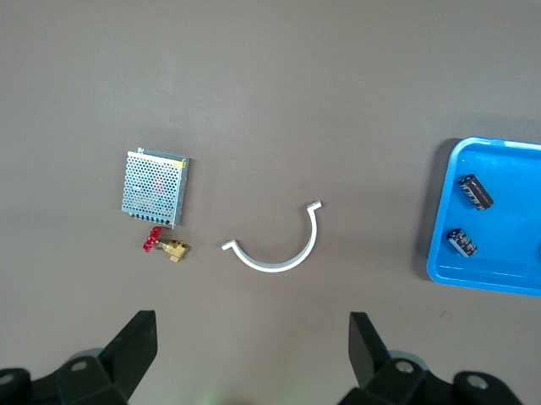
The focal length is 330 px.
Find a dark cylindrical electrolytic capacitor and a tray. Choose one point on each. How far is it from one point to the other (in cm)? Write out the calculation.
Dark cylindrical electrolytic capacitor: at (470, 185), depth ≈ 55.2 cm
Tray: at (504, 231), depth ≈ 59.2 cm
Offset across the image ≈ 11.9 cm
Depth offset = 59.2 - 55.2 = 4.0 cm
Total distance = √(offset across the image² + depth offset²) = √(11.9² + 4.0²) = 12.6 cm
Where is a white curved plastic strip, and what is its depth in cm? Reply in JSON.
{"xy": [269, 267], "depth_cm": 61.2}
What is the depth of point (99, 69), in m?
0.581
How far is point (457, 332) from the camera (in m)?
0.633
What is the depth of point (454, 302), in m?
0.623
